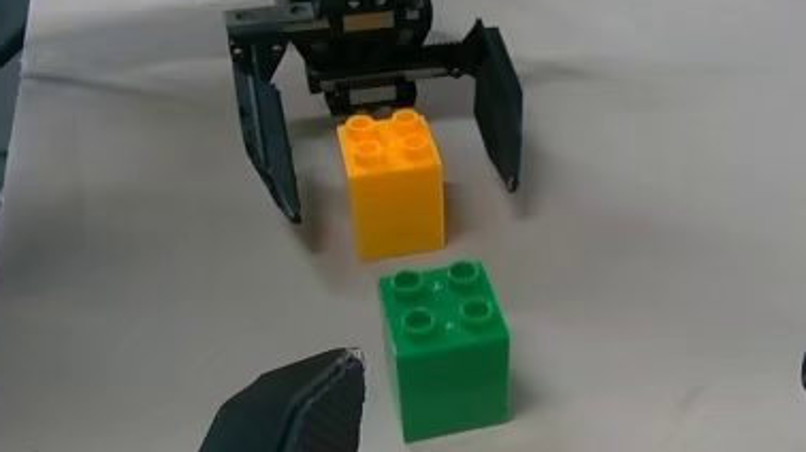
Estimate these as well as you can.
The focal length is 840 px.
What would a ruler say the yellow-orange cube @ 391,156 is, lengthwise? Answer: Around 4.7 cm.
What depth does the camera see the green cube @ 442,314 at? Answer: Around 22.9 cm.
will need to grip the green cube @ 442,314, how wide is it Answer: Around 3.1 cm.
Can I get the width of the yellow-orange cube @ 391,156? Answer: Around 3.0 cm.
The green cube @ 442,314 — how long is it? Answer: Around 4.6 cm.
